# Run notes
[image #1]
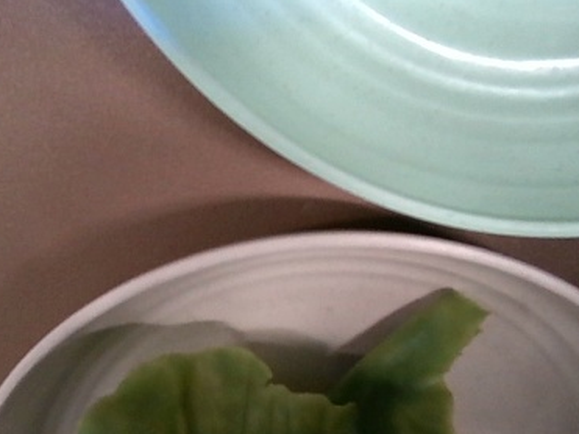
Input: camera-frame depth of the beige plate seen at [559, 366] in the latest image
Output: 0.154 metres
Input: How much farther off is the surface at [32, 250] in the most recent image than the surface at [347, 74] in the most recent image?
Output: 0.026 metres
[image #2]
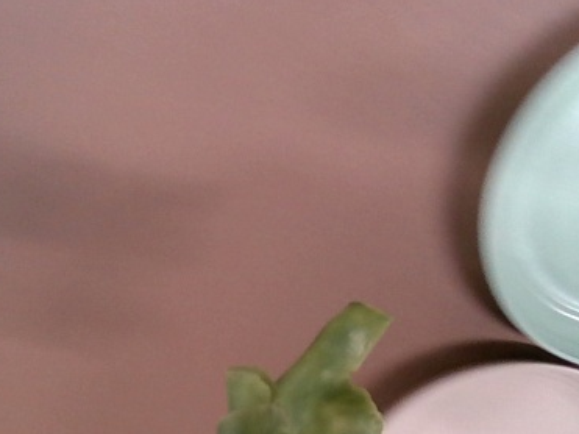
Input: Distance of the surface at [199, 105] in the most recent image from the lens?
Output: 0.307 metres
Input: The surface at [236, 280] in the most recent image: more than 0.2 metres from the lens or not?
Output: Yes
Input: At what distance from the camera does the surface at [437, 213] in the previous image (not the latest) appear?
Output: 0.117 metres
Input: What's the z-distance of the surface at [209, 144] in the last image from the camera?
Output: 0.314 metres
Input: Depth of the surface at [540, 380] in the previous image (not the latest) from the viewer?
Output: 0.159 metres
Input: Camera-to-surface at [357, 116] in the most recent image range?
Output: 0.311 metres
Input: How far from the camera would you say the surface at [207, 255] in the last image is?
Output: 0.335 metres
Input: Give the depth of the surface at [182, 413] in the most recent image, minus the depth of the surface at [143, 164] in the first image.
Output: 0.232 metres
